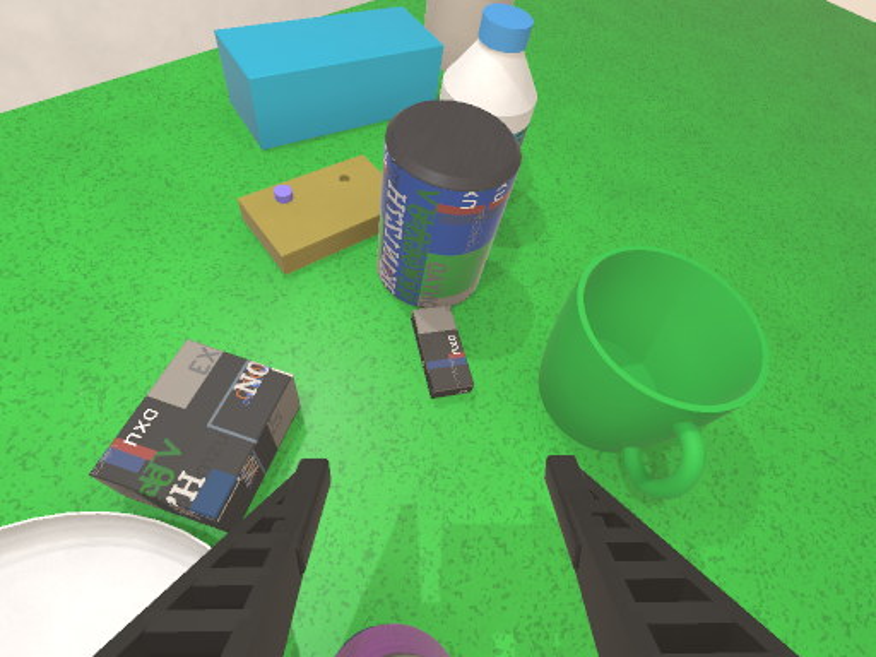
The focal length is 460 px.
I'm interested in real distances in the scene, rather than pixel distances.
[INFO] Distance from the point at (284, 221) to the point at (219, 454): 16.8 centimeters
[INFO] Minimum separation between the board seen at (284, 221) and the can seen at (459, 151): 1.1 centimeters
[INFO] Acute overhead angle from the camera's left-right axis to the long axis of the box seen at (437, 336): 76 degrees
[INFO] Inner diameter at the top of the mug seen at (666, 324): 9.2 centimeters
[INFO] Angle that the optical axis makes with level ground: 56 degrees
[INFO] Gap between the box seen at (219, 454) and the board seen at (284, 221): 8.3 centimeters
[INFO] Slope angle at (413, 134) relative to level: 0 degrees
